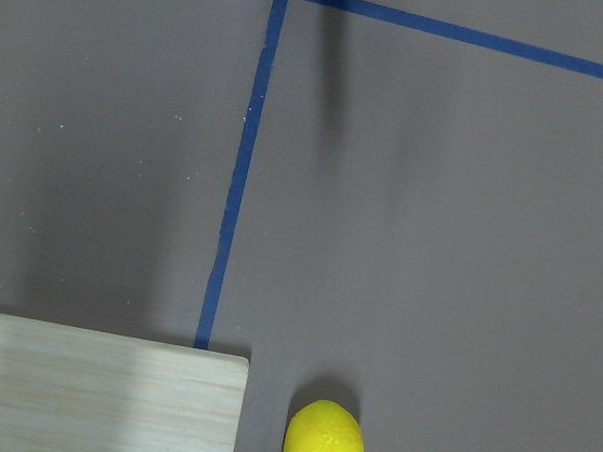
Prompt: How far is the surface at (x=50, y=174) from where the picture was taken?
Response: About 33.5cm.

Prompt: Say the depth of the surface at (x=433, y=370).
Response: About 37.1cm.

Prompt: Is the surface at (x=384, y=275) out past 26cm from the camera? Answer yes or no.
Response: Yes.

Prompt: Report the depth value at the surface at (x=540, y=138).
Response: About 37.1cm.

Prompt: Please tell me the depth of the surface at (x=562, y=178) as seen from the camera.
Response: About 37.4cm.

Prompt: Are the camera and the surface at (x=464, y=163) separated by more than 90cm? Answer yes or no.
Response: No.

